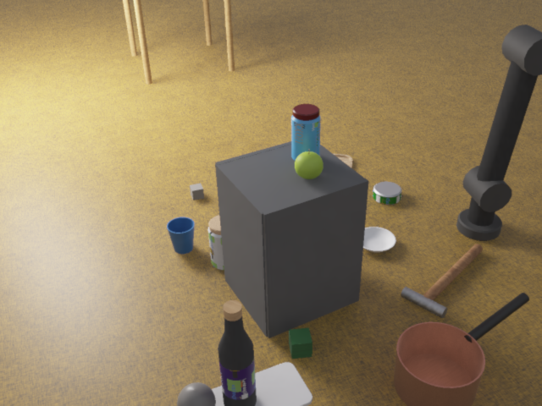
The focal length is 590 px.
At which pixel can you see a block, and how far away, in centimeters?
[300,342], 126.8 centimeters

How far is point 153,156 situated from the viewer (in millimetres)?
2051

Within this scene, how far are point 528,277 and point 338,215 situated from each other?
58.2 centimetres

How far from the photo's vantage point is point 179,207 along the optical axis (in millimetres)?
1787

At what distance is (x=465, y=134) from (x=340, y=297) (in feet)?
3.373

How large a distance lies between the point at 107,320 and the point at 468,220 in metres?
0.992

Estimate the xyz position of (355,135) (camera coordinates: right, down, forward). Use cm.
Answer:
(30.6, -24.4, 214.7)

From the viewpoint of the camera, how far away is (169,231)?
155.7cm

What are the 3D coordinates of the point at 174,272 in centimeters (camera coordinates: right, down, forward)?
(-25.0, 18.1, 153.8)

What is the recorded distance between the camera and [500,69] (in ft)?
8.655

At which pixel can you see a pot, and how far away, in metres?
(444, 360), 1.271 metres

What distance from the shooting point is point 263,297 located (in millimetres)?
1281

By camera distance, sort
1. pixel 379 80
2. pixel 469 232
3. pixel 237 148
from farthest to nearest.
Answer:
pixel 379 80 → pixel 237 148 → pixel 469 232

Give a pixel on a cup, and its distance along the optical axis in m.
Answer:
(181, 234), 1.552 m

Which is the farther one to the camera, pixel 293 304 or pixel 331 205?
pixel 293 304

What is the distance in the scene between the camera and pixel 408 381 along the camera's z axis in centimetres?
114.6

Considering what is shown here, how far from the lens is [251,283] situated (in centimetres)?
132.6

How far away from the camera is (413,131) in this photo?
216.4 centimetres

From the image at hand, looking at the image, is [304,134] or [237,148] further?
[237,148]

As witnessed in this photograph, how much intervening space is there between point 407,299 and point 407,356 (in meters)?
0.182

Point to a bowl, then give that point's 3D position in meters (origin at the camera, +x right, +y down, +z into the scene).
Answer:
[378,239], at (0.295, 0.101, 1.628)
